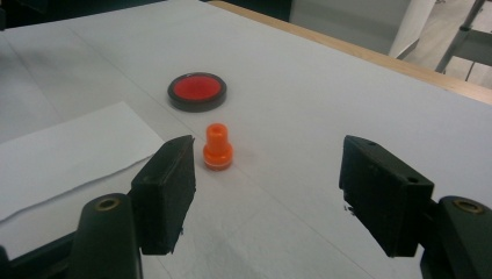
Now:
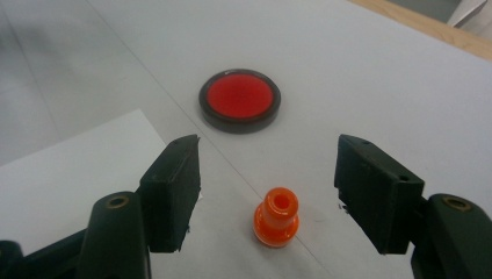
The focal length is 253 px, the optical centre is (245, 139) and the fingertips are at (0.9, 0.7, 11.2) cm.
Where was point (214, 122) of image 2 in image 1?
[180, 106]
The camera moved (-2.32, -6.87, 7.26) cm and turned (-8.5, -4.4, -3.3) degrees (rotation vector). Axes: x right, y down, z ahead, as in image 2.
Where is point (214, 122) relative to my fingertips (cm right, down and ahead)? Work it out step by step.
Same point in image 1: (180, 106)
Lens distortion: small
Without the rotation = (180, 106) rotated by (8.5, 4.4, 3.3) degrees = (202, 64)
Disparity in y = 64 - 122 = -58 px
Pixels from centre = 64 - 139 = -75 px
Depth = (focal length · move down - pixels from centre · move ahead) / disparity = (253 · (-6.87) - (-75) · 7.26) / (-58) = (-1738.11 - (-544.5)) / (-58) = -1193.61 / (-58) = 20.6 cm
Right of the camera = (x - centre x) · depth / focal length = (214 - 245) · 20.6 / 253 = -2.5 cm
Down from the camera = (y - centre y) · depth / focal length = (122 - 139) · 20.6 / 253 = -1.4 cm
Offset = (right, down, depth) - fingertips = (-2.5, -1.4, 20.6) - (0.9, 0.7, 11.2) = (-3.4, -2.1, 9.4) cm
Between the fingers? no
